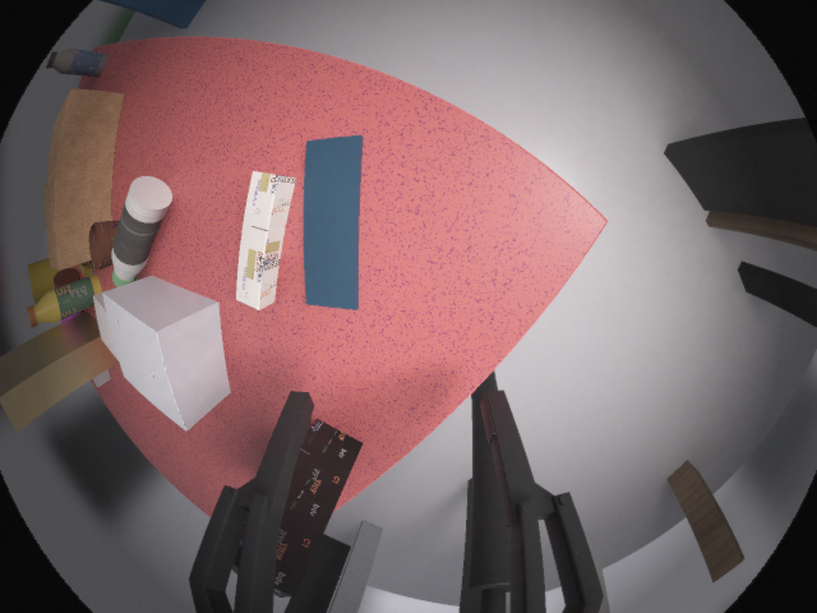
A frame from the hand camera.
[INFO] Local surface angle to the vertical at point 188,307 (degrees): 0
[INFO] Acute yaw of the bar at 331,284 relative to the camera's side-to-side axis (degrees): 87
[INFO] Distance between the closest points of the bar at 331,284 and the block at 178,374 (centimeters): 8.7
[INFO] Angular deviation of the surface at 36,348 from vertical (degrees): 0
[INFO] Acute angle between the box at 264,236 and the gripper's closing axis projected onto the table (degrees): 71
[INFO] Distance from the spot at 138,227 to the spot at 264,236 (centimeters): 13.8
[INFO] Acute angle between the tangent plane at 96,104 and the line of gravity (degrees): 0
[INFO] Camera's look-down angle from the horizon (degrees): 69
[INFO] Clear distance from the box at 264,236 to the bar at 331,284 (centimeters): 0.7
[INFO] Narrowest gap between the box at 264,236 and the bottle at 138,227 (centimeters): 10.1
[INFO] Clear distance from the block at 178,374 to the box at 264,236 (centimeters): 4.2
